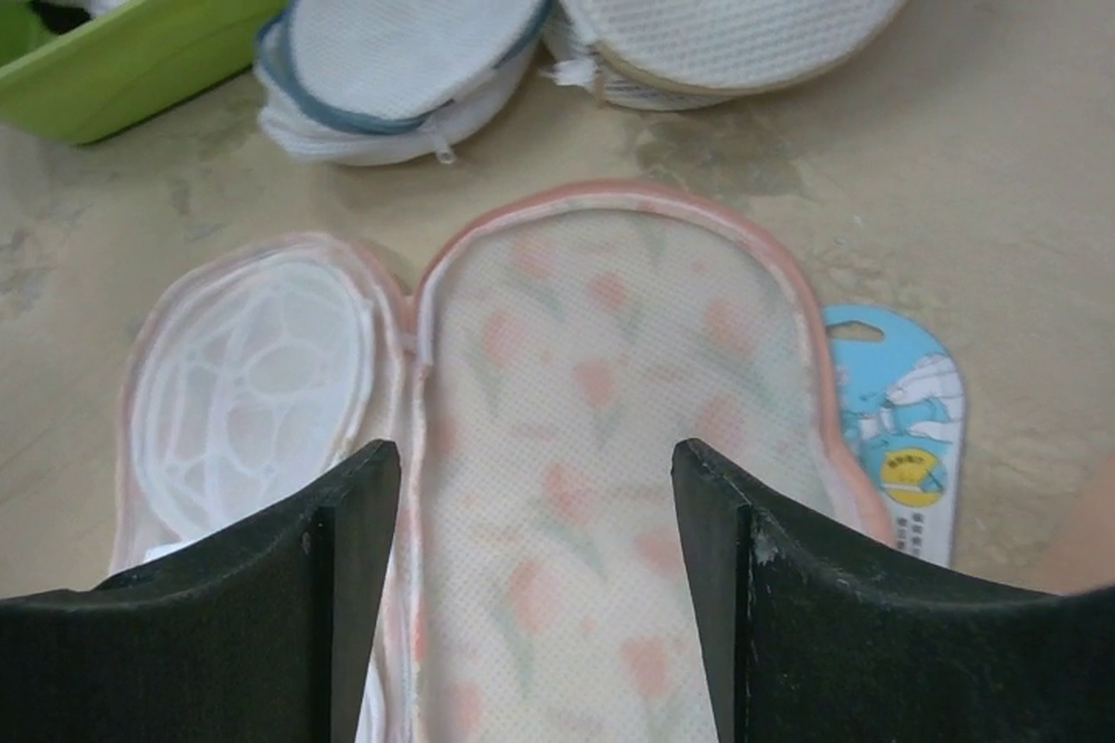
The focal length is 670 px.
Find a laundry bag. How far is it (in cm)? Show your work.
Pixel: (391, 76)
Edges: (262, 82), (518, 82)
Span in the image = 518 - 262 = 256 px
Real span ≈ 13.6 cm
Depth = focal length * real span / span in the image = 670 * 13.6 / 256 = 35.6 cm
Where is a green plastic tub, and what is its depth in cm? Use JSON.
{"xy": [72, 85], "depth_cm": 41.2}
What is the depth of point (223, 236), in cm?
40.6
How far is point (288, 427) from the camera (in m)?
0.331
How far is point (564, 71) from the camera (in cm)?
30.2
